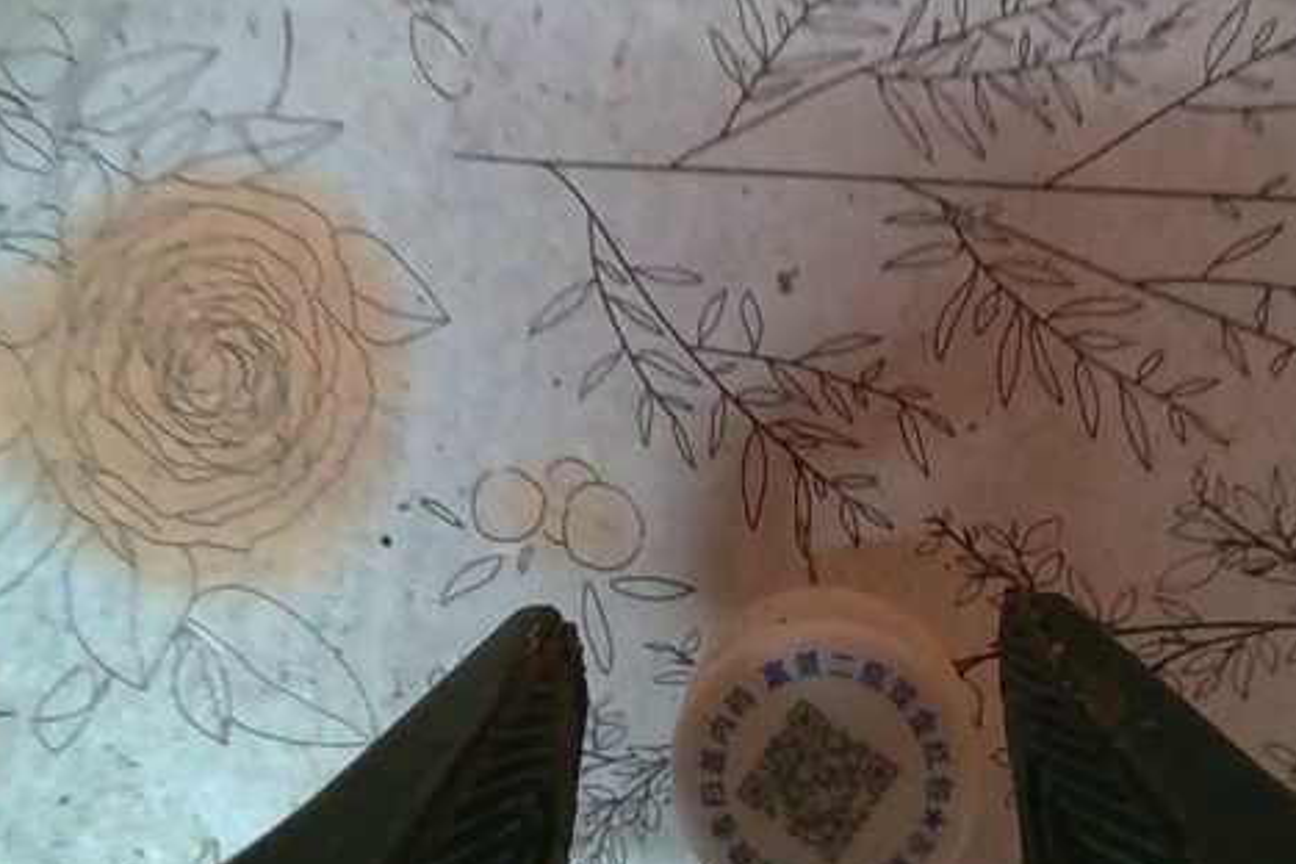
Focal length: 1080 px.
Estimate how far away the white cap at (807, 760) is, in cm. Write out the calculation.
Actual span: about 2.7 cm
Edges: (674, 760), (978, 760)
Span in the image = 978 - 674 = 304 px
Distance from the camera = focal length * actual span / span in the image = 1080 * 2.7 / 304 = 9.6 cm
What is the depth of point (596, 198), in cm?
11.7
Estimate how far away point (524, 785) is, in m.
0.078
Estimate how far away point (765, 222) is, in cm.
11.6
